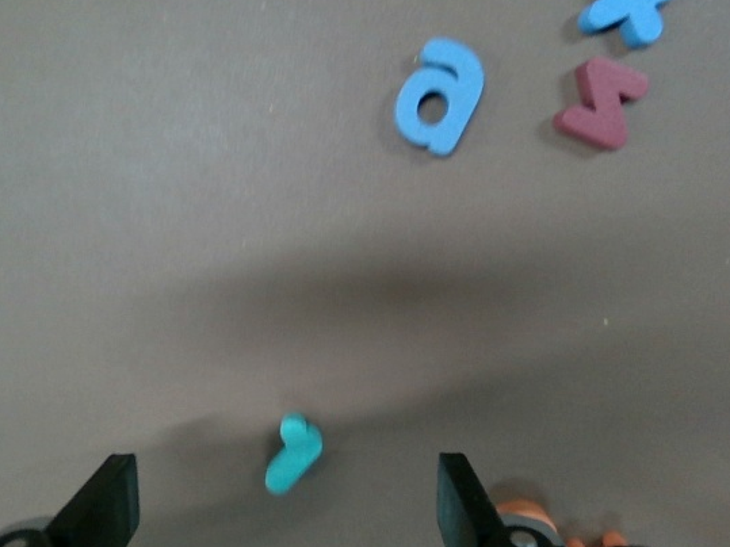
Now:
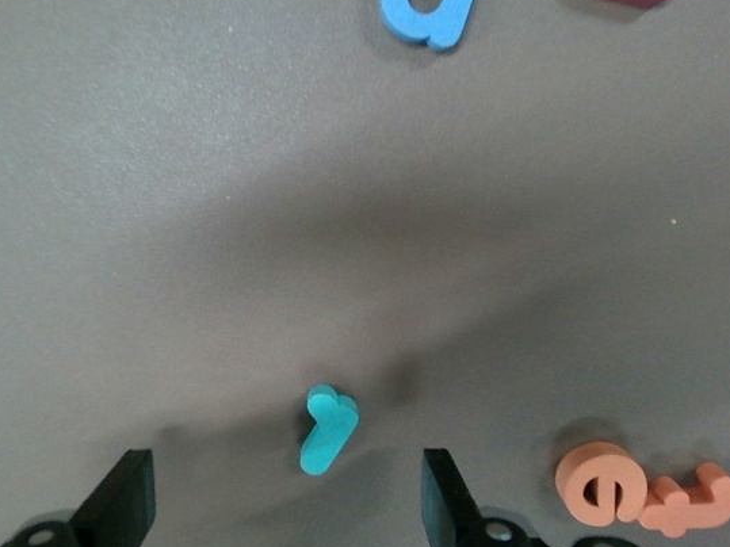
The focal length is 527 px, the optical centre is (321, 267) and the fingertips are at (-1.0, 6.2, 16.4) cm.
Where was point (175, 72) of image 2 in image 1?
[219, 134]
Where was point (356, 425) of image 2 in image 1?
[319, 454]
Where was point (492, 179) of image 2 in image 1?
[464, 263]
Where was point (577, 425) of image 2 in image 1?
[508, 484]
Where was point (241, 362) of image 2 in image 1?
[229, 383]
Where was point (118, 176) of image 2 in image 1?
[153, 208]
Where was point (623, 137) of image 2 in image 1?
[573, 247]
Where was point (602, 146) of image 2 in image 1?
[555, 251]
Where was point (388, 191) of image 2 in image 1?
[377, 260]
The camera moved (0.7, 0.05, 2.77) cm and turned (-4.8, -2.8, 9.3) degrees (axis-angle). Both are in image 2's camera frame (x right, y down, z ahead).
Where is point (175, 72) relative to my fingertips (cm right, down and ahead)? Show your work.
Same point in image 1: (219, 134)
Lens distortion: small
Corrected for the turn = (219, 134) rotated by (4.8, 2.8, -9.3) degrees = (219, 104)
Shift in x = 219 - 175 = 44 px
Pixels from centre = 219 - 321 = -102 px
Depth = (focal length × move right - pixels from centre × move ahead) / shift = (527 × 0.7 - (-102) × 2.77) / 44 = (368.9 - (-282.54)) / 44 = 651.44 / 44 = 14.8 cm
Right of the camera = (x - centre x) × depth / focal length = (175 - 321) × 14.8 / 527 = -4.1 cm
Down from the camera = (y - centre y) × depth / focal length = (72 - 267) × 14.8 / 527 = -5.5 cm
From the fingertips = (right, down, depth) - fingertips = (-4.1, -5.5, 14.8) - (-1.0, 6.2, 16.4) = (-3.1, -11.7, -1.6) cm
Is that point where the fingertips would close? no
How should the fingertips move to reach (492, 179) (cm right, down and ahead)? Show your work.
Same point in image 1: (464, 263)
Lens distortion: small, but there's too little parallax to triangulate reliably
Depth ≈ 15.1 cm
Right of the camera = (x - centre x) × depth / focal length = (492 - 321) × 15.1 / 527 = 4.9 cm
Down from the camera = (y - centre y) × depth / focal length = (179 - 267) × 15.1 / 527 = -2.5 cm
From the fingertips = (right, down, depth) - fingertips = (4.9, -2.5, 15.1) - (-1.0, 6.2, 16.4) = (5.9, -8.7, -1.3) cm
Is that point where the fingertips would close? no
